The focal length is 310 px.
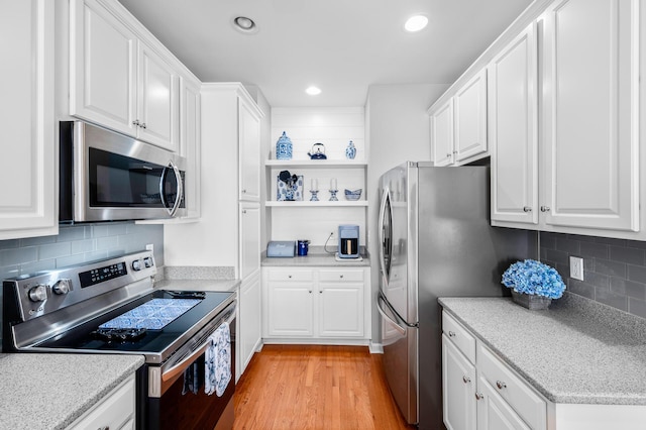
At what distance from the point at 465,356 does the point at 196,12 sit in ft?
8.42

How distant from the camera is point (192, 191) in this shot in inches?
87.9

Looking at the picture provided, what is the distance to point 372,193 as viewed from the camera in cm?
318

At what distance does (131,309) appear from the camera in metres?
1.67

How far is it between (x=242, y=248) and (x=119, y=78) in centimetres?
137

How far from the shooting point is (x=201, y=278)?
7.74ft

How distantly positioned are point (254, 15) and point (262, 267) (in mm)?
2143

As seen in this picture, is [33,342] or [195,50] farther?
[195,50]

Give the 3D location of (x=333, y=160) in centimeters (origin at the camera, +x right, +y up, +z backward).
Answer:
(12, 59, -342)

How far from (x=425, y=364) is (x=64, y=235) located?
214 cm

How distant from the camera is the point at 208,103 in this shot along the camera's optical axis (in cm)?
237

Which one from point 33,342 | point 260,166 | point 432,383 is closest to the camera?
point 33,342

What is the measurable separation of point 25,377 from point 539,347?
73.4 inches

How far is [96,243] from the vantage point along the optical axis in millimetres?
1758

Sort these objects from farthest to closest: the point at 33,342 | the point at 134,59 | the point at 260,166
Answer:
the point at 260,166 > the point at 134,59 > the point at 33,342

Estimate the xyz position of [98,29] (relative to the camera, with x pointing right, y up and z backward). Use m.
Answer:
(-0.96, 0.80, -1.34)

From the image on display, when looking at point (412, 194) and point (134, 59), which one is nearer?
point (134, 59)

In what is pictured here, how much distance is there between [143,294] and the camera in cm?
196

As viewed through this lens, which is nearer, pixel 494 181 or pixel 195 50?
pixel 494 181

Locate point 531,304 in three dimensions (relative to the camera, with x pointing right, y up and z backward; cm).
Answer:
(113, -48, -169)

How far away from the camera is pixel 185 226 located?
93.1 inches

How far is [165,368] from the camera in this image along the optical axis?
1205 mm

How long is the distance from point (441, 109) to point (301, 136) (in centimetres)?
167
